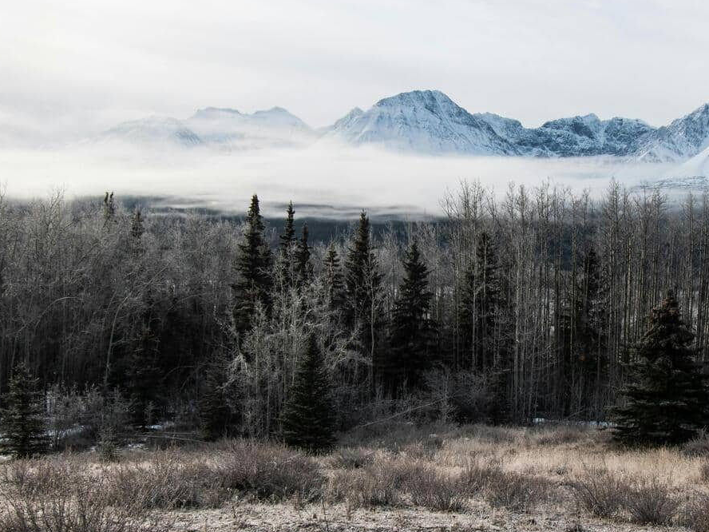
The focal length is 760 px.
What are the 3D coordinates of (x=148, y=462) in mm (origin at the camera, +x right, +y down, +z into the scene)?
(-3872, 3779, 15015)

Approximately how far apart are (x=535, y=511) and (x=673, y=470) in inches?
405

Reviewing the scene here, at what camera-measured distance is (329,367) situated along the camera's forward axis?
1388 inches

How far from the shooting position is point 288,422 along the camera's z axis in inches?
1142

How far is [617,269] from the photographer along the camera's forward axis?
1865 inches

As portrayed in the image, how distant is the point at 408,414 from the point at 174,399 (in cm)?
1537

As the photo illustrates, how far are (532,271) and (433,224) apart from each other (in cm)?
3427

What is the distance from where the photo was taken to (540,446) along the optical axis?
91.9 feet

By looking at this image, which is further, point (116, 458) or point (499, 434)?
point (499, 434)

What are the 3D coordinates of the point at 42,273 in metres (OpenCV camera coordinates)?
(-16.74, 0.56, 44.54)

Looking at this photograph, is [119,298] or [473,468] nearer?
[473,468]

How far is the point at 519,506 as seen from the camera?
10.2 meters

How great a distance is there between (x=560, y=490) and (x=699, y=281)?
40983 millimetres

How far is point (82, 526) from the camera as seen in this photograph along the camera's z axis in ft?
20.2

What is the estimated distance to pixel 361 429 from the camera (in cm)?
3594

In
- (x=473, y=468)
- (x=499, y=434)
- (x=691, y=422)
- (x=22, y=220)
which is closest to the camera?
(x=473, y=468)

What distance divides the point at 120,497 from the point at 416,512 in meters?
3.52

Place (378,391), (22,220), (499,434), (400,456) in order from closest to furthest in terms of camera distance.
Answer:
(400,456) < (499,434) < (378,391) < (22,220)

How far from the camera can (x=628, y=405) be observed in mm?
26511

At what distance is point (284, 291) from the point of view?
45.0 meters

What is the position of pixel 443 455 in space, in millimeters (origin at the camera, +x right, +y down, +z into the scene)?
(2780, 5865, 22981)

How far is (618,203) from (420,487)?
45.9 metres

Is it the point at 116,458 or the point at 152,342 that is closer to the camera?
the point at 116,458
